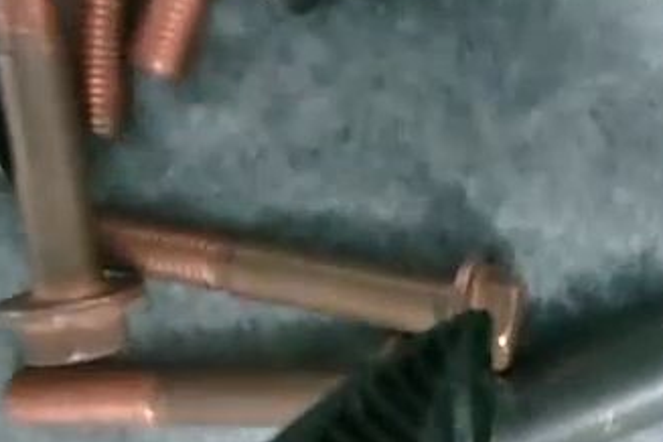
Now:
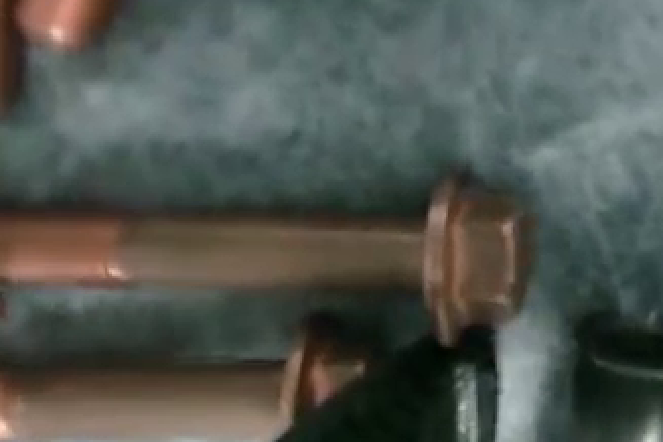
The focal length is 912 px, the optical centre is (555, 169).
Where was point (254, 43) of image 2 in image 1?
[312, 65]
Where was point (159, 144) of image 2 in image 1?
[240, 149]
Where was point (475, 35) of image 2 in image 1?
[472, 45]
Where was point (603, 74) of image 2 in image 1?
[572, 66]
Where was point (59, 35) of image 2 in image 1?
[165, 69]
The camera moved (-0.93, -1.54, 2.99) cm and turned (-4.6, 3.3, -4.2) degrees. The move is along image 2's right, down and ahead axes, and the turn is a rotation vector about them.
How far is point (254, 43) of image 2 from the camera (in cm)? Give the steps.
Same point in image 1: (312, 65)
Lens distortion: small
Without the rotation = (312, 65) rotated by (4.6, -3.3, 4.2) degrees = (262, -33)
Disparity in y = -33 - 43 = -76 px
Pixels from centre = -33 - 169 = -202 px
Depth = (focal length * move down - pixels from centre * move ahead) / disparity = (912 * (-1.54) - (-202) * 2.99) / (-76) = (-1404.48 - (-603.98)) / (-76) = -800.5 / (-76) = 10.5 cm
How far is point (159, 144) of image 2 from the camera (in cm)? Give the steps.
Same point in image 1: (240, 149)
Lens distortion: small
Without the rotation = (240, 149) rotated by (4.6, -3.3, 4.2) degrees = (183, 49)
Disparity in y = 49 - 144 = -95 px
Pixels from centre = 49 - 169 = -120 px
Depth = (focal length * move down - pixels from centre * move ahead) / disparity = (912 * (-1.54) - (-120) * 2.99) / (-95) = (-1404.48 - (-358.8)) / (-95) = -1045.68 / (-95) = 11.0 cm
